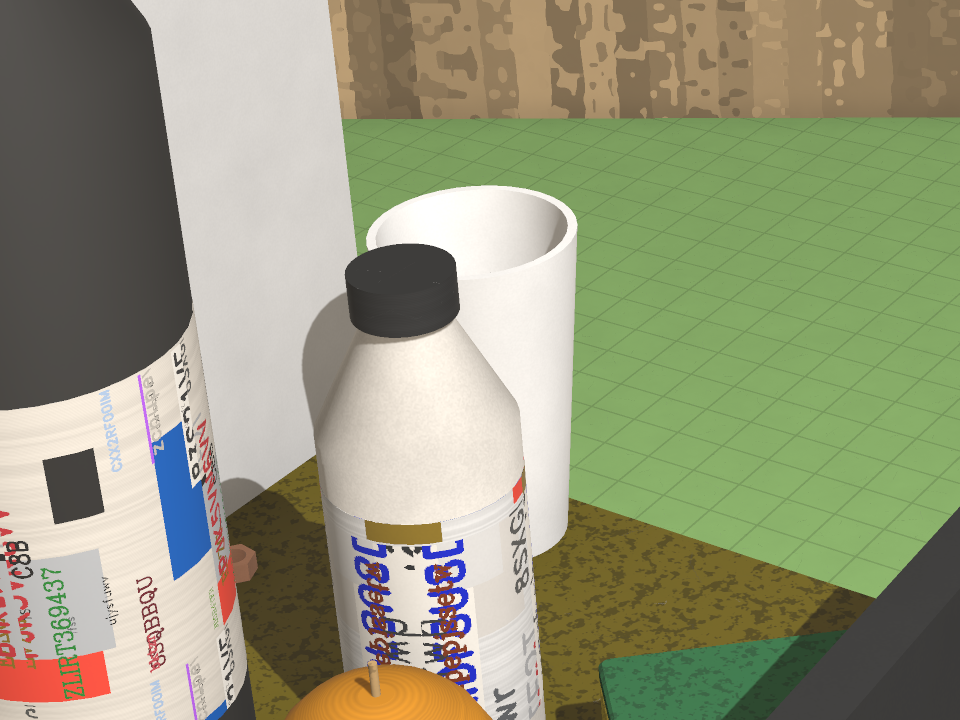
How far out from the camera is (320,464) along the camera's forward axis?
70.2 centimetres

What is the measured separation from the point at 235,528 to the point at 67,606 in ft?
0.677

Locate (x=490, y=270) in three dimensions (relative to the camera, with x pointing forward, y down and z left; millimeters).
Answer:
(842, -30, -3)

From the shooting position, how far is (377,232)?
80.9 centimetres

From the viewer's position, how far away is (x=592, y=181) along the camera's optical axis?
3.109 metres

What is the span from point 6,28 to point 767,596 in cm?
32.9

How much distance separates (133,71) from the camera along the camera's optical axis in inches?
24.51

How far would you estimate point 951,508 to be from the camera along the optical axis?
2412mm

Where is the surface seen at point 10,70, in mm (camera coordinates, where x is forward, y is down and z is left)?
(600, -68, 111)

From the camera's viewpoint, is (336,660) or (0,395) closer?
(0,395)

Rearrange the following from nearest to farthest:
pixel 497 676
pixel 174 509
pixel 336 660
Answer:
pixel 174 509
pixel 497 676
pixel 336 660

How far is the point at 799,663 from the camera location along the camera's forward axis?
0.716 metres

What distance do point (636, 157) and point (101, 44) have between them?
2566 millimetres

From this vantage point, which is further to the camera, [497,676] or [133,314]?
[497,676]

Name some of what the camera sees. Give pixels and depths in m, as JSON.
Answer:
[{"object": "bottle", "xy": [427, 490], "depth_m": 0.684}]

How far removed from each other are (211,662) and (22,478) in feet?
0.286

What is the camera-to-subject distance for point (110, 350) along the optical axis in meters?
0.639

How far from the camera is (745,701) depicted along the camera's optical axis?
703 mm
